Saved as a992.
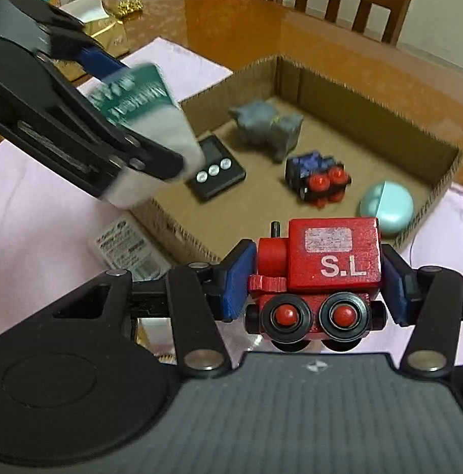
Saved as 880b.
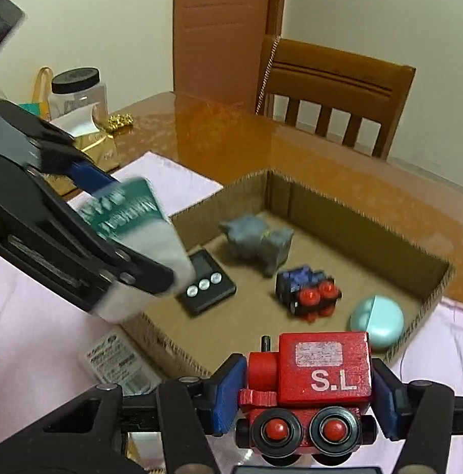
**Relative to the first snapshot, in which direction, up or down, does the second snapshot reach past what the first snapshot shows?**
up

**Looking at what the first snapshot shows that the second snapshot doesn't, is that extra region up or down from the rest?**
down

